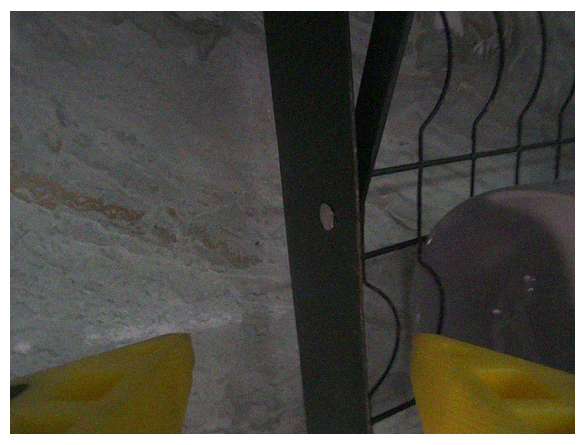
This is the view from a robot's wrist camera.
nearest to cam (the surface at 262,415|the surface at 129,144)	The surface at 129,144
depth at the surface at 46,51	11.7 centimeters
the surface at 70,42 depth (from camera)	11.9 centimeters
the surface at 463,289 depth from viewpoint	18.7 centimeters
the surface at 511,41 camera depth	20.5 centimeters
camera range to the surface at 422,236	20.1 centimeters
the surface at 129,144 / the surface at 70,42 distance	3.8 centimeters
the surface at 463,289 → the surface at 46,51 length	21.2 centimeters
